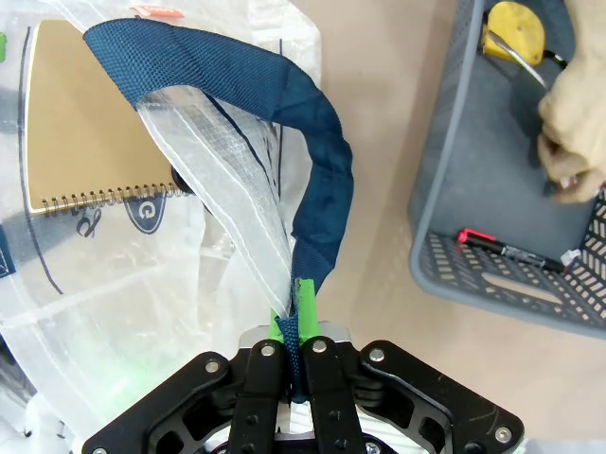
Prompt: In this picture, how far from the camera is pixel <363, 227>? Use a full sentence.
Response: Seen from the camera, pixel <363, 227> lies at a depth of 337 mm.

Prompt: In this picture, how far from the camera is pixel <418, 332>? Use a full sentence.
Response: Seen from the camera, pixel <418, 332> lies at a depth of 352 mm.

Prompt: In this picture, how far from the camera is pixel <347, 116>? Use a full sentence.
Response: Seen from the camera, pixel <347, 116> lies at a depth of 315 mm.

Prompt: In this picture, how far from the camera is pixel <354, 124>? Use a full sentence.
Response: Seen from the camera, pixel <354, 124> lies at a depth of 315 mm.

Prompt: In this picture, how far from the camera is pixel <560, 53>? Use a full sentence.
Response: Seen from the camera, pixel <560, 53> lies at a depth of 253 mm.

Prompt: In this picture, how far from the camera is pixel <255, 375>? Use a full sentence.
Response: Seen from the camera, pixel <255, 375> lies at a depth of 92 mm.

